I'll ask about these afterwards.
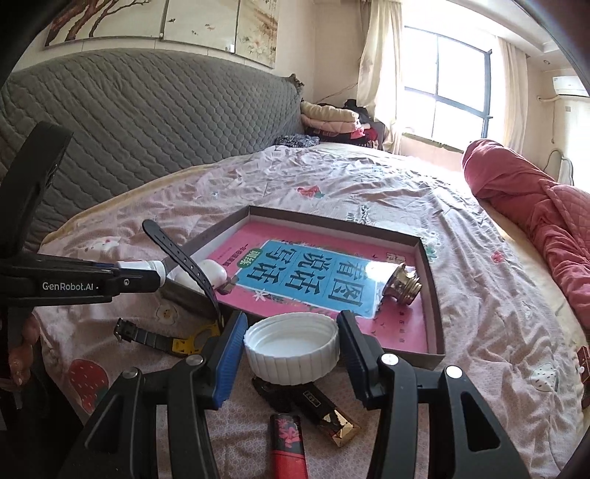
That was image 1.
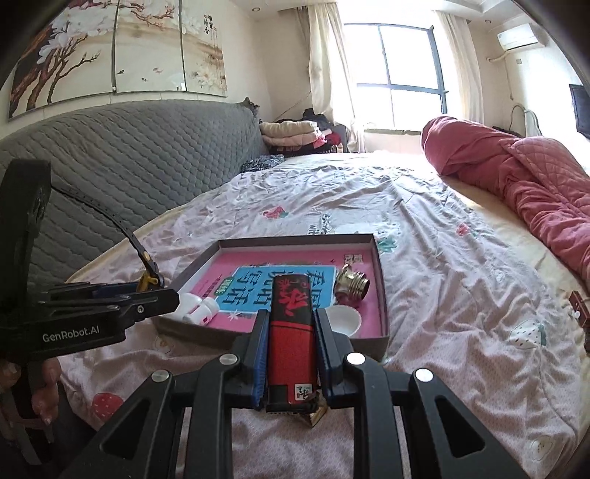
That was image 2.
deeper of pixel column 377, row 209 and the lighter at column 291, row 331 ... Pixel column 377, row 209
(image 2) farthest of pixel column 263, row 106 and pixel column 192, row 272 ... Pixel column 263, row 106
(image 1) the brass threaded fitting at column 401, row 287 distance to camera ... 8.3 in
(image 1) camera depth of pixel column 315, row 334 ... 4.6 in
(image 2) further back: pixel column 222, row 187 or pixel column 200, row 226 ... Pixel column 222, row 187
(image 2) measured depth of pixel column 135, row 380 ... 7.7 in
